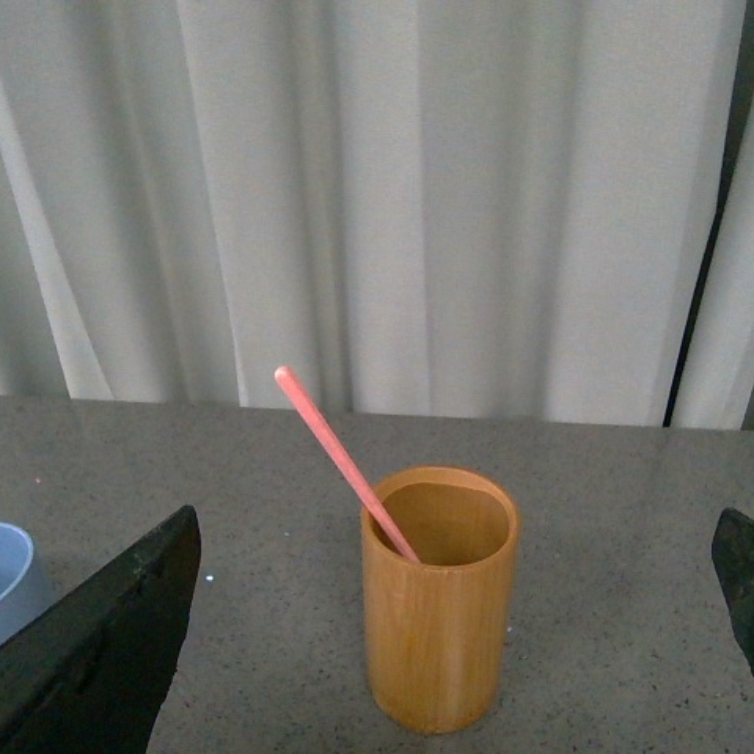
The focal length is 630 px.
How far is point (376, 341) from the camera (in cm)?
61.5
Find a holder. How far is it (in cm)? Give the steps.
Pixel: (440, 630)
Opposite edges: (365, 600), (509, 600)
Span in the image = 509 - 365 = 144 px
Real span ~ 7.5 cm
Distance = focal length * real span / span in the image = 630 * 7.5 / 144 = 32.8 cm
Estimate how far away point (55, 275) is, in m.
0.598
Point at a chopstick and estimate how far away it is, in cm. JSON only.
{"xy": [341, 459], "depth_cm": 30.7}
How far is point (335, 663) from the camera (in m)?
0.394
